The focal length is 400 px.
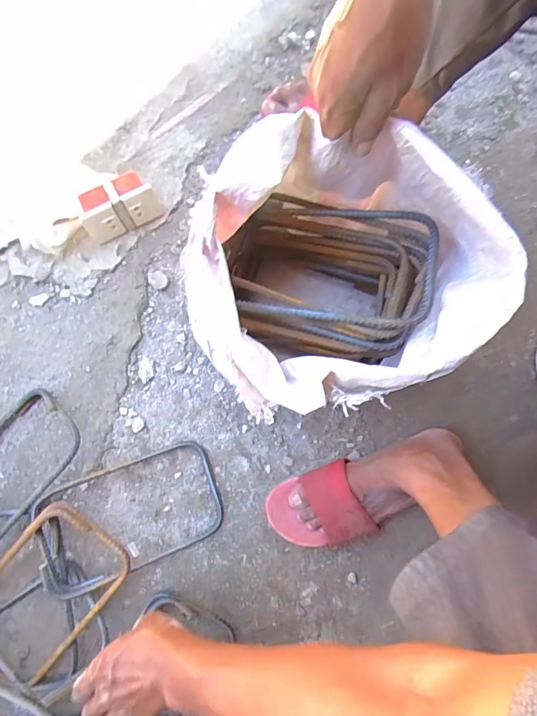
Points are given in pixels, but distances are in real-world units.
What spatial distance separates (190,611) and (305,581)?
17.1 cm

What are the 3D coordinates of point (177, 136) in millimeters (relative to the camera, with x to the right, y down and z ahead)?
(-160, -390, 707)

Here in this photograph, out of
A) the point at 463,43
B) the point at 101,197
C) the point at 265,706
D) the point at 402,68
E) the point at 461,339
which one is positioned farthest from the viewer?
the point at 101,197

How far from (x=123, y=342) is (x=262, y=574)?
1.376 ft

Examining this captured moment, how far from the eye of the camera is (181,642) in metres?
0.355

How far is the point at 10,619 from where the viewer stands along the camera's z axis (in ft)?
1.896

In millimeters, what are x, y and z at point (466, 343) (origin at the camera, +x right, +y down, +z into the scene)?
(186, -14, 377)

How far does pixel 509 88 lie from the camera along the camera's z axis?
0.763 meters

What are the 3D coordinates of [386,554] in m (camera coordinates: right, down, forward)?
(0.176, 0.292, 0.597)

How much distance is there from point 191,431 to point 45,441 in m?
0.228

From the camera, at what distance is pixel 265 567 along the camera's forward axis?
0.607 metres

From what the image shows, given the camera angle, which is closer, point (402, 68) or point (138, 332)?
point (402, 68)

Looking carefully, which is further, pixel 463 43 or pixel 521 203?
pixel 521 203

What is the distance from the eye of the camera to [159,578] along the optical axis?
599mm

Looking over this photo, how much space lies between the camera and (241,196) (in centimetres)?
36.8

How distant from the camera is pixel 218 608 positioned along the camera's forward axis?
0.590 metres

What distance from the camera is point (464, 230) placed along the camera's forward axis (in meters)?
0.427

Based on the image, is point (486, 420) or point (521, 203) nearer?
point (486, 420)

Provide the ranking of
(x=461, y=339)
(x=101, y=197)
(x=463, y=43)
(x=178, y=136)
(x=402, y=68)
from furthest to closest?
(x=178, y=136) → (x=101, y=197) → (x=463, y=43) → (x=461, y=339) → (x=402, y=68)

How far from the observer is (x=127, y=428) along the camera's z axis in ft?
2.081

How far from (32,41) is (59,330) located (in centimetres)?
54.2

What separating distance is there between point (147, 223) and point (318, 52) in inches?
17.58

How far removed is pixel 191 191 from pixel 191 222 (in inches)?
13.89
